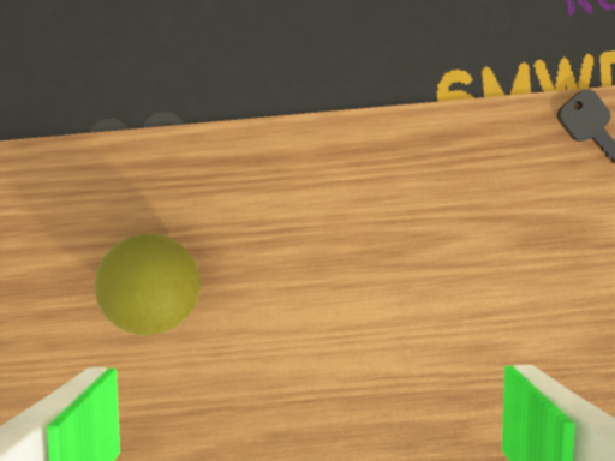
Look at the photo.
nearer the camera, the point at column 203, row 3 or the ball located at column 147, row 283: the ball located at column 147, row 283
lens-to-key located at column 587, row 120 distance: 221 mm
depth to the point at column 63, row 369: 227 mm
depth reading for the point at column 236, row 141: 220 mm
